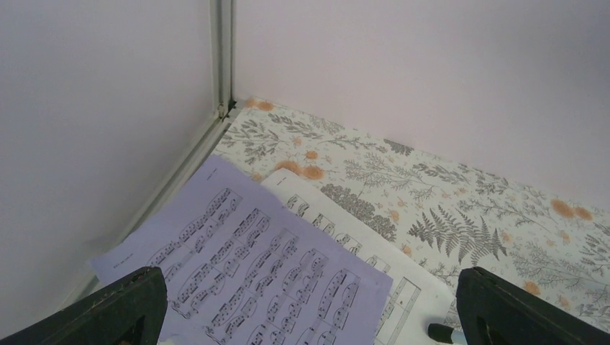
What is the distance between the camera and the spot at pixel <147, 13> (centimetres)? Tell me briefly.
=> It's about 33.5cm away.
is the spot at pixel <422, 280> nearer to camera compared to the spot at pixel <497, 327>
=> no
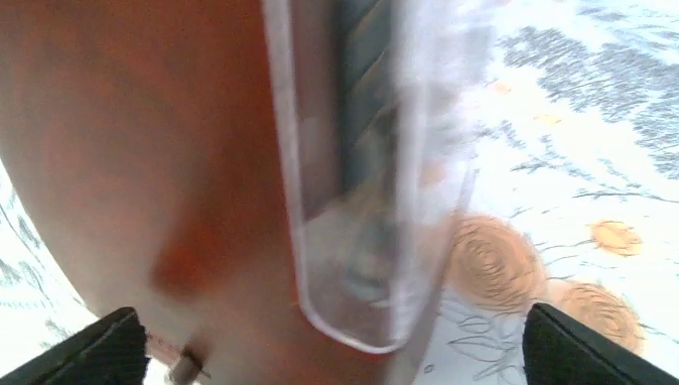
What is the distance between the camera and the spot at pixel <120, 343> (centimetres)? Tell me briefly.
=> It's about 8.5cm away.
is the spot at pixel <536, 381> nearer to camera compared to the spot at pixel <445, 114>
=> yes
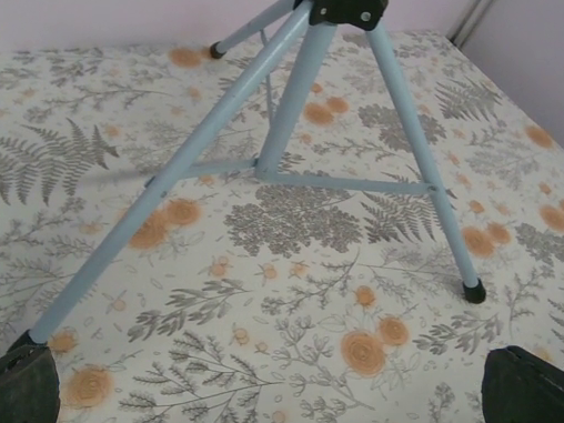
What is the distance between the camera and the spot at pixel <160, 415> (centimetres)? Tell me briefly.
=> It's about 33.5cm away.
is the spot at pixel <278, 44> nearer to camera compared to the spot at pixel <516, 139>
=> yes
